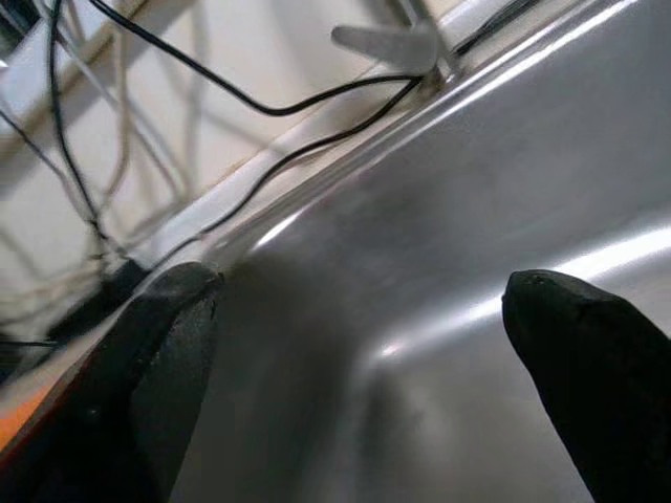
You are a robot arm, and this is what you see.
### If I'm looking through this camera, how far away is the spot at pixel (467, 244)?
Around 35.1cm

### Does the spot at pixel (78, 373) appear deeper in the image than the spot at pixel (312, 85)? Answer yes or no.
No

### The spot at pixel (153, 373) — depth?
Around 6.2cm

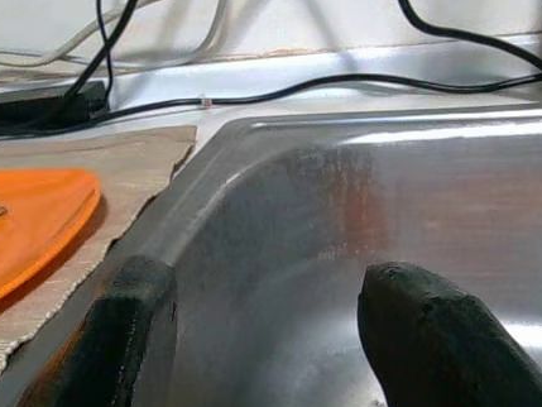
### If I'm looking through this camera, how far away is the spot at pixel (521, 242)?
Around 38.4cm

### Does the spot at pixel (3, 181) appear deeper in the image than the spot at pixel (514, 248)? Answer yes or no.
No

### The spot at pixel (106, 151) — depth?
Around 37.7cm

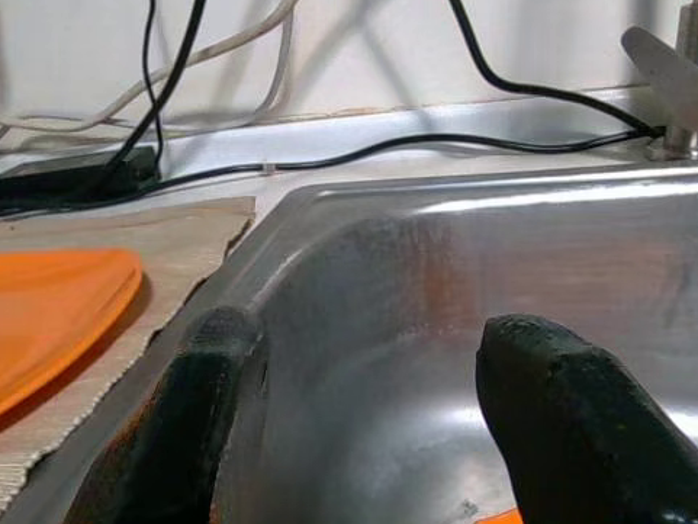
### If I'm looking through this camera, how far away is the spot at pixel (288, 289)?
Around 31.5cm

### Does the spot at pixel (581, 396) appear deeper in the image than the spot at pixel (497, 293)? Answer yes or no.
No

### The spot at pixel (84, 124) — depth?
Around 49.4cm

